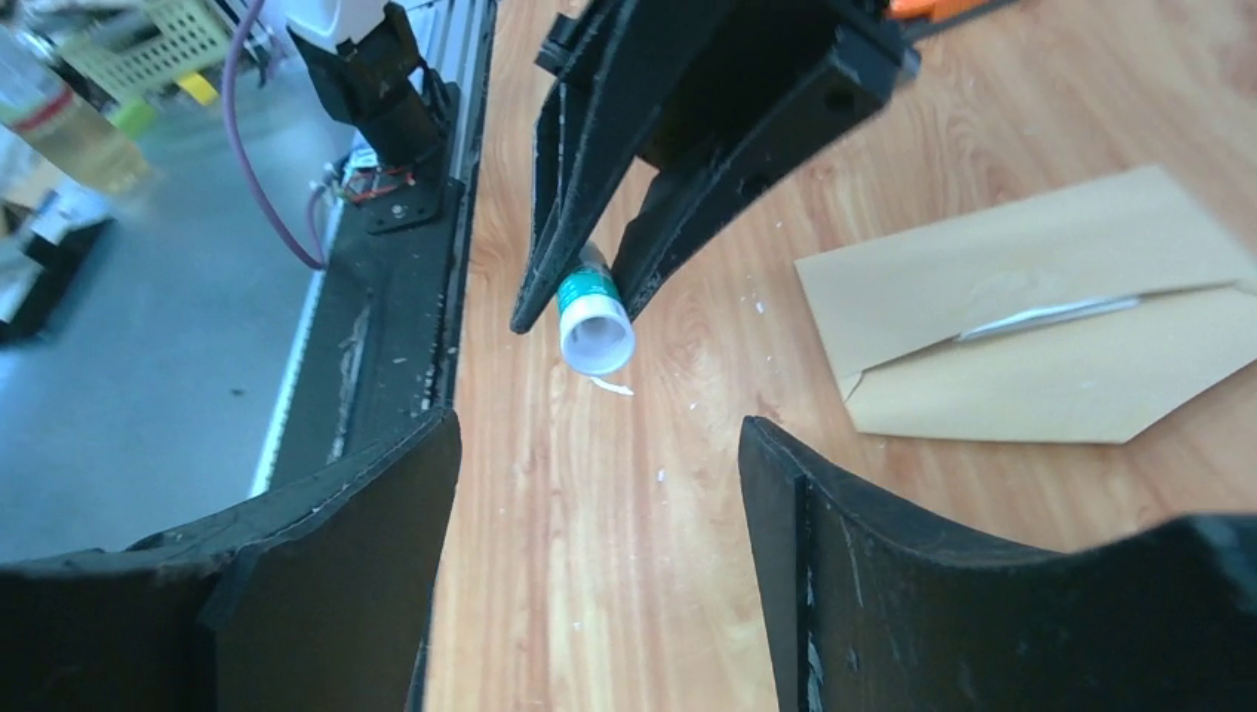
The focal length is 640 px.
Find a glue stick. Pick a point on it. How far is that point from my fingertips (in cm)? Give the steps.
Where the fingertips would meet: pixel (596, 429), depth ≈ 14.9 cm
Glue stick: pixel (595, 327), depth ≈ 16.6 cm
Forward = object depth - fingertip depth = 16.6 - 14.9 = 1.7 cm
Right of the fingertips ≈ -0.1 cm
Down from the fingertips ≈ -2.5 cm
Distance = √(forward² + right² + down²) = √(1.7² + (-0.1)² + (-2.5)²) = 3.0 cm
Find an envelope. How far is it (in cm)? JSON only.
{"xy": [1075, 377], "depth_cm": 32.2}
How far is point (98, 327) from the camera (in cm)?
60.2
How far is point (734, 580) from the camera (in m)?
0.319
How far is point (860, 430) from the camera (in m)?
0.340
